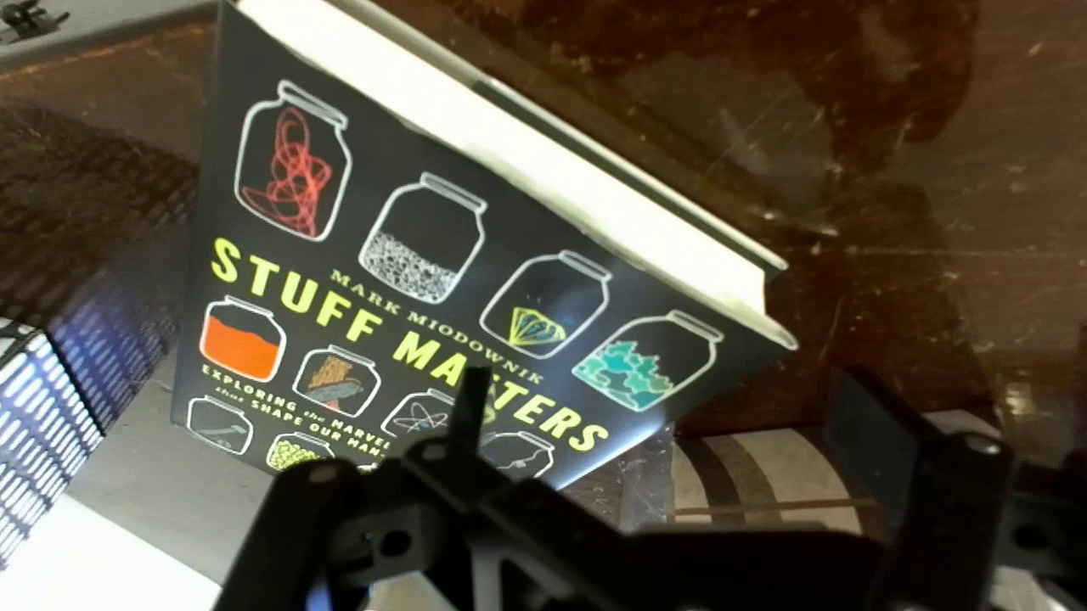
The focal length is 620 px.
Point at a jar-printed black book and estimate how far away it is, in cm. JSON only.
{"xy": [431, 240], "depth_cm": 15.5}
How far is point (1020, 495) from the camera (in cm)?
11.0
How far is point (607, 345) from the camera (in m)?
0.17
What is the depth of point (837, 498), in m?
0.20
